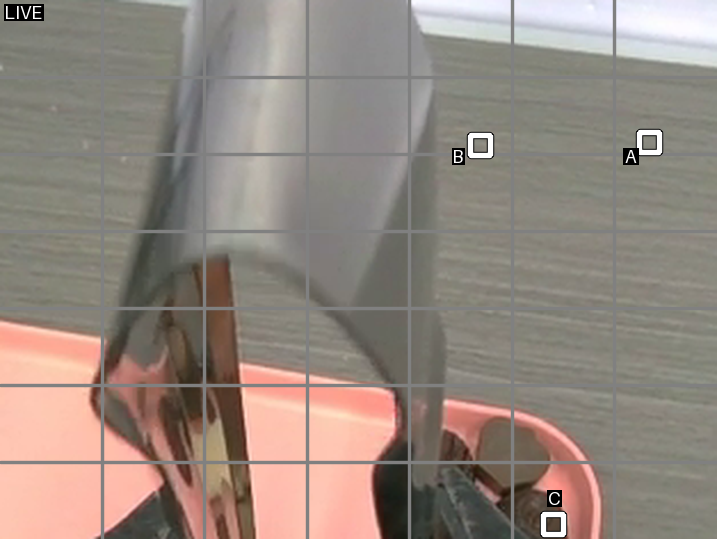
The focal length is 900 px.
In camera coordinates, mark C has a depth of 29.7 cm.
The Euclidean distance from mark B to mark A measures 8.0 cm.
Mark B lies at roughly 42.9 cm from the camera.
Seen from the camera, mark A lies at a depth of 43.1 cm.
